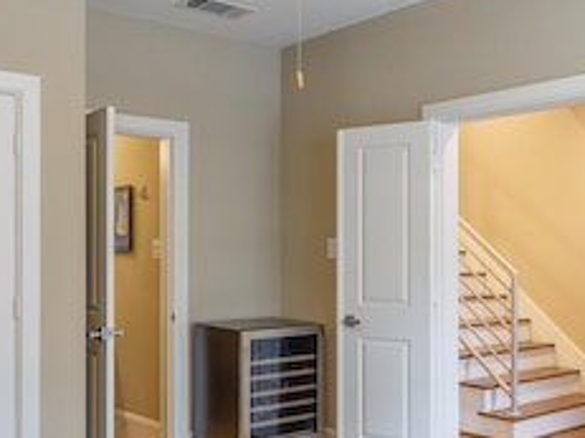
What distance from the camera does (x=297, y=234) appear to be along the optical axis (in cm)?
533

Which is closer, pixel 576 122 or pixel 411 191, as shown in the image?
pixel 411 191

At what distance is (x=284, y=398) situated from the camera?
15.8 ft

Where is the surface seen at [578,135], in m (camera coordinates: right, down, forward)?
(2.31, -0.67, 5.82)

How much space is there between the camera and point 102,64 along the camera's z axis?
190 inches

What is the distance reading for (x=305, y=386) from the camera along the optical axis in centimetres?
489

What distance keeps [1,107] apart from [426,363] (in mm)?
2458

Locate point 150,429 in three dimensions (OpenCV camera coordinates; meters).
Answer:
(-0.95, 1.48, 5.42)

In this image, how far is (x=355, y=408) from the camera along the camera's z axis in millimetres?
4459

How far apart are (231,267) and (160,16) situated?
1645 millimetres

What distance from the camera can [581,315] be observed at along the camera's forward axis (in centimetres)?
575

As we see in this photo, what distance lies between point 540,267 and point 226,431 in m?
3.00

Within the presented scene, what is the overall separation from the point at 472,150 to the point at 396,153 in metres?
2.66

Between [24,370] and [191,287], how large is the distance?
4.76 ft

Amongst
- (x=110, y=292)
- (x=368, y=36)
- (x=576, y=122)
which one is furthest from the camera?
(x=576, y=122)

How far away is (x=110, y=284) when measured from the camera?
3.99m

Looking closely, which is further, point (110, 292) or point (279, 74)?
point (279, 74)

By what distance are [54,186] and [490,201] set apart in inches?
155

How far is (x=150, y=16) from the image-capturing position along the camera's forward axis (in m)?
4.91

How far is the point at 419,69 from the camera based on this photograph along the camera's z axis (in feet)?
14.5

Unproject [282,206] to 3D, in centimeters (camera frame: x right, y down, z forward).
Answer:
(-4, -8, 547)

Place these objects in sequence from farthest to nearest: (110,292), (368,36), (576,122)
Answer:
(576,122) → (368,36) → (110,292)

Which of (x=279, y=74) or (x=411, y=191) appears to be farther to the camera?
(x=279, y=74)
